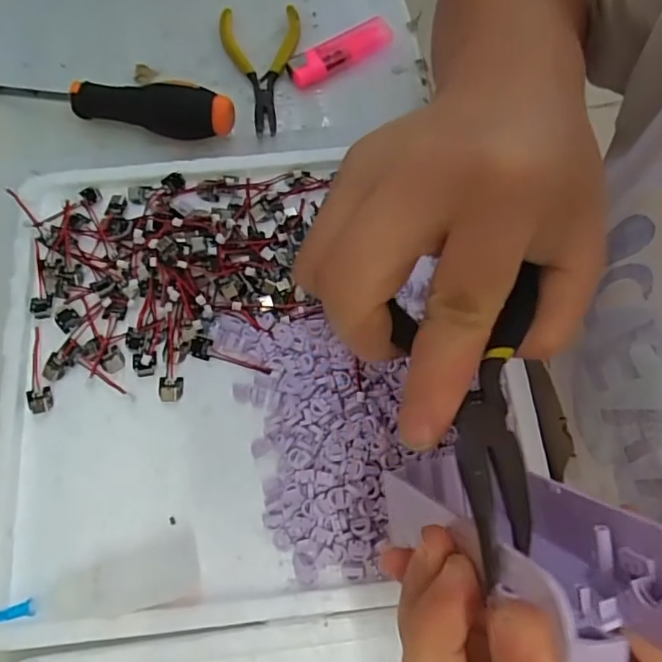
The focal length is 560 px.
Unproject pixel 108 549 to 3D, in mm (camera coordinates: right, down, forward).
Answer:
(-107, 105, 266)

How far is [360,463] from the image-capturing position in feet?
0.89

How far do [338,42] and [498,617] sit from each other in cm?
36.4

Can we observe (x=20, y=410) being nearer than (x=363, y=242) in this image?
No

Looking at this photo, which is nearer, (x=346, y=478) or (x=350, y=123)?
(x=346, y=478)

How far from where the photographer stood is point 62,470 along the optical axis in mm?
280

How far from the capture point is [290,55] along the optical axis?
15.28 inches

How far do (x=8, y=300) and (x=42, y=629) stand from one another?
6.60 inches

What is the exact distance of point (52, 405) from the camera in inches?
11.43

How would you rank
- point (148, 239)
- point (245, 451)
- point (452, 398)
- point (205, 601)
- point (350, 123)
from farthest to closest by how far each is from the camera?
1. point (350, 123)
2. point (148, 239)
3. point (245, 451)
4. point (205, 601)
5. point (452, 398)

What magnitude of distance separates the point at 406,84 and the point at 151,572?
1.116 ft

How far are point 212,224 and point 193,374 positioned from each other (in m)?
0.09

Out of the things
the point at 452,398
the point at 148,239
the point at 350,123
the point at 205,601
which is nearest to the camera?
the point at 452,398

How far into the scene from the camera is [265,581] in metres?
0.27

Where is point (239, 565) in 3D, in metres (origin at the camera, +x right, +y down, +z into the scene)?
(-0.044, 0.112, 0.267)

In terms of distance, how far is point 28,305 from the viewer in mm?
306

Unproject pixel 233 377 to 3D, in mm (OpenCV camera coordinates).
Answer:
(-52, 25, 299)

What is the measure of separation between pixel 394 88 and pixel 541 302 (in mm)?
262

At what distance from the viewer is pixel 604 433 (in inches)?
9.05

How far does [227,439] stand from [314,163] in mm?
171

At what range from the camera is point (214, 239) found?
30.9 cm

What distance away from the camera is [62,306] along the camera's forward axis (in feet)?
1.01

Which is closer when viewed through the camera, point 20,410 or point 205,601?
point 205,601
